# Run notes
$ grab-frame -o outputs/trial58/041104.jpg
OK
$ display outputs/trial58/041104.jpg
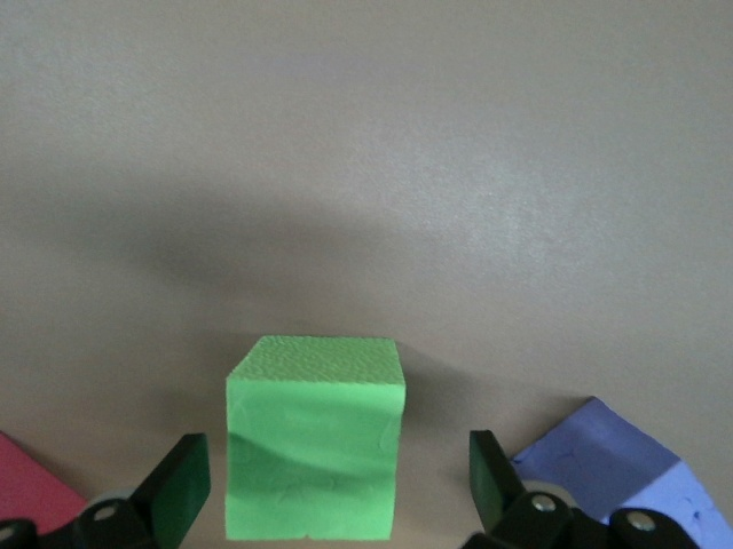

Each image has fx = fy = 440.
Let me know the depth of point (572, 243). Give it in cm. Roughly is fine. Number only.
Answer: 20
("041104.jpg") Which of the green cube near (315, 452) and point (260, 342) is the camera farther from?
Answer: point (260, 342)
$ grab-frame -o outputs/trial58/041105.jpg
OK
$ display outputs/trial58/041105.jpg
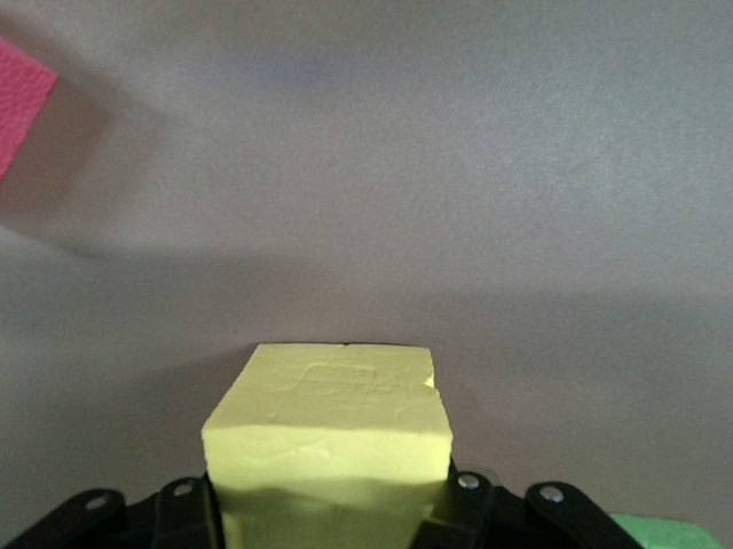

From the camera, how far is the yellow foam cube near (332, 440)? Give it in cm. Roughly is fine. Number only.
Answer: 10
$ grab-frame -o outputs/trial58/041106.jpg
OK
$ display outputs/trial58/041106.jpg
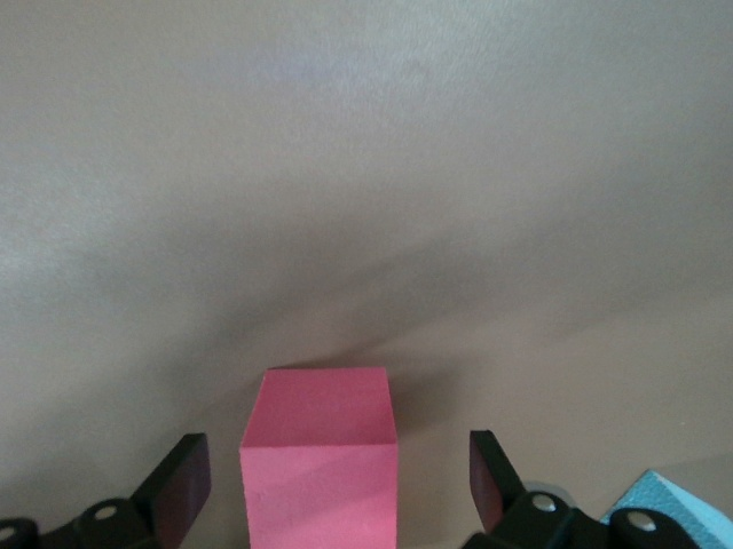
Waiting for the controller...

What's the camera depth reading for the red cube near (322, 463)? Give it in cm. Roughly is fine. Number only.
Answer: 17
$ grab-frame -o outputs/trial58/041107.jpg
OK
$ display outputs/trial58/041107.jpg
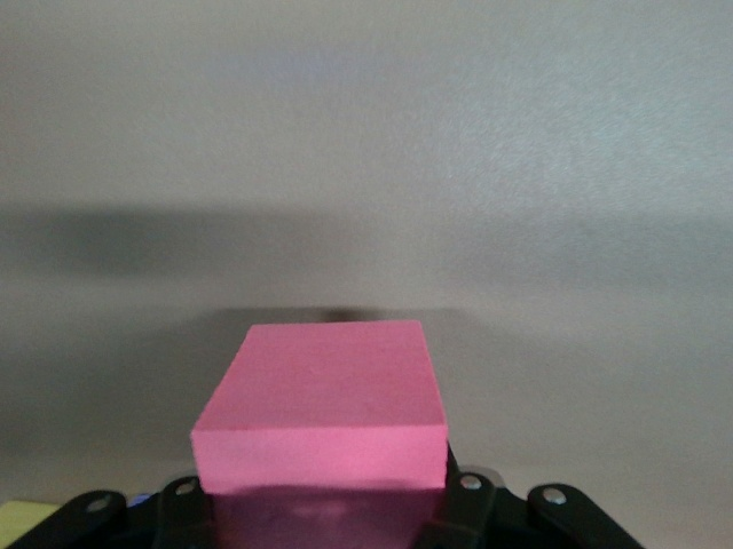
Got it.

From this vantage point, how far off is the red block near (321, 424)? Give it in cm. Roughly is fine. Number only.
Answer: 11
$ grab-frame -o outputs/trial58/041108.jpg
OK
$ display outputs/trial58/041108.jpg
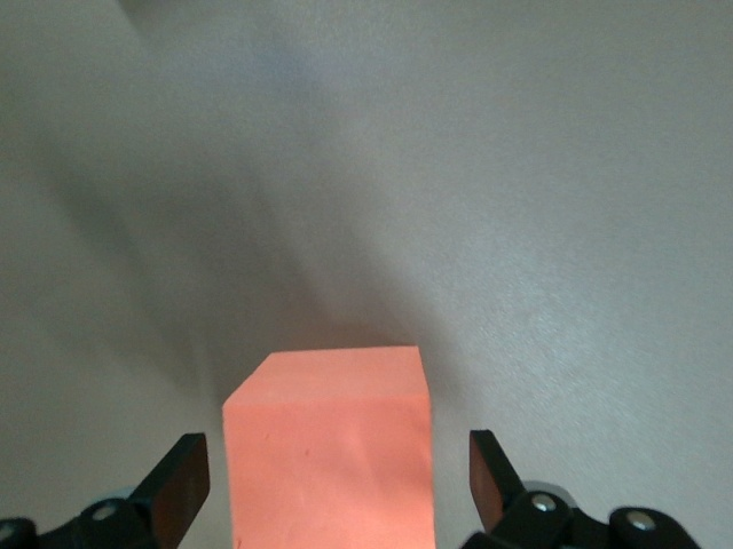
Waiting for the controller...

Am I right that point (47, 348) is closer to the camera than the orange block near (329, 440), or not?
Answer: no
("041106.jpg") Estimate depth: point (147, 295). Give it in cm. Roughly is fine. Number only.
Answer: 20
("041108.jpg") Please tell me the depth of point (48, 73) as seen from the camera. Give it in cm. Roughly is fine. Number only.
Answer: 18
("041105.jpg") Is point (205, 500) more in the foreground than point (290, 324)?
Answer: yes
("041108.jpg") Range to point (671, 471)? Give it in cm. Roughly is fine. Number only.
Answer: 18
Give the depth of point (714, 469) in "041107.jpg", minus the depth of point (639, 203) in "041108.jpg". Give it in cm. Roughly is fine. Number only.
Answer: 3
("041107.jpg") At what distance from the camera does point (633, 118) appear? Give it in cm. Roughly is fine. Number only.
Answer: 18
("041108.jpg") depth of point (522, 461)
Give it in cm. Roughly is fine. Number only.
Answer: 19
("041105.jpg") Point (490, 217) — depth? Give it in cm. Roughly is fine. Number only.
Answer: 17
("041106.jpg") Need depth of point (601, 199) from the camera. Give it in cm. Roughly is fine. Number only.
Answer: 20
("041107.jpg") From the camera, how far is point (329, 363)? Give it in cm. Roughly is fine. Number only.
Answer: 14
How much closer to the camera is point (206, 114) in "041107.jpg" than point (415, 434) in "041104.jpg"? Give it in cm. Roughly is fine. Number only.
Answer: 3
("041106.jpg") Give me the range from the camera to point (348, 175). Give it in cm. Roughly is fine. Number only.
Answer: 19
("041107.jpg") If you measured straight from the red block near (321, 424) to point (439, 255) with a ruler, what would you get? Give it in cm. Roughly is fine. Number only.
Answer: 10
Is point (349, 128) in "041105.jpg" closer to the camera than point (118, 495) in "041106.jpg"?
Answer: yes
